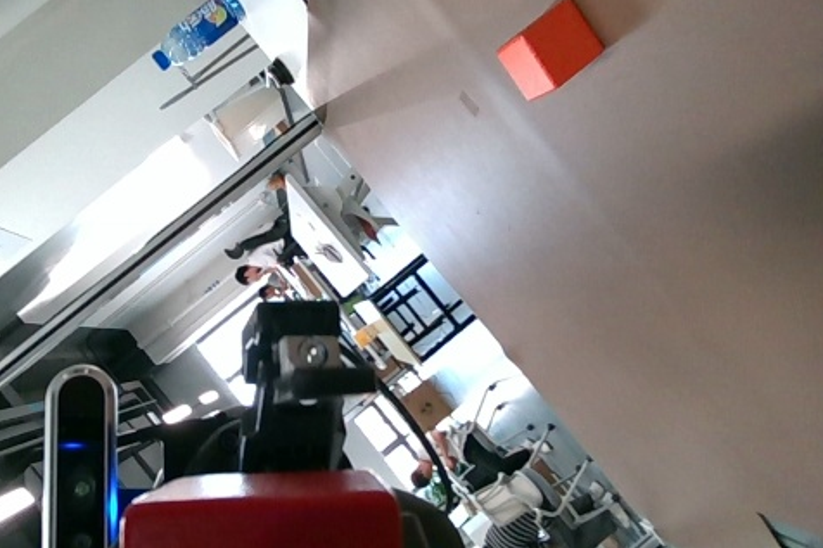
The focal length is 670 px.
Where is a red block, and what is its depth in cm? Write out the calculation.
Location: (557, 45)
Opposite edges: (530, 24), (572, 77)
Span in pixels = sqrt((572 - 530)^2 + (77 - 24)^2) = 68 px
Actual span: about 5.1 cm
Distance from the camera = focal length * actual span / span in pixels = 670 * 5.1 / 68 = 50.2 cm
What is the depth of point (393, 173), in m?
1.258
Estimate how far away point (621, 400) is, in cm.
103.0
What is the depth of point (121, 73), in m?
2.638
